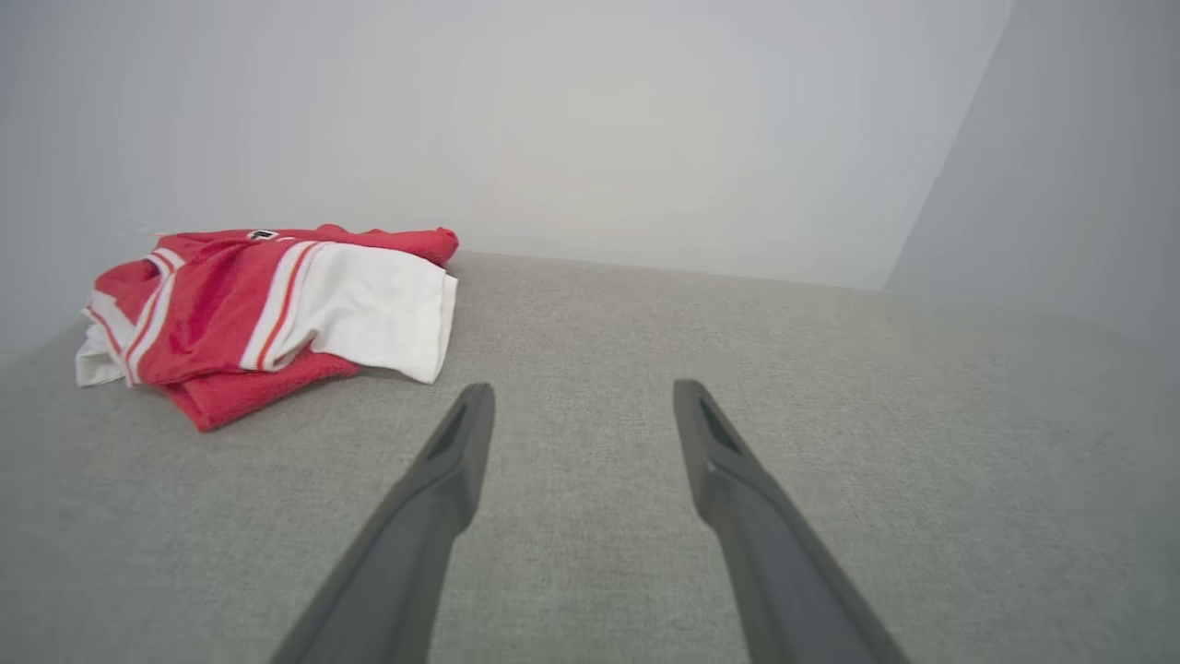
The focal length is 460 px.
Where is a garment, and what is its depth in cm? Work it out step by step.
Location: (266, 308)
Opposite edges: (87, 337), (451, 318)
Size in pixels = sqrt((451 - 87)^2 + (337 - 318)^2) = 364 px
True size: about 22.8 cm
Depth = focal length * true size / size in pixels = 460 * 22.8 / 364 = 28.8 cm
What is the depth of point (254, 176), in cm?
61.4
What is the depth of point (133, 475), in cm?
21.1
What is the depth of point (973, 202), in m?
0.647
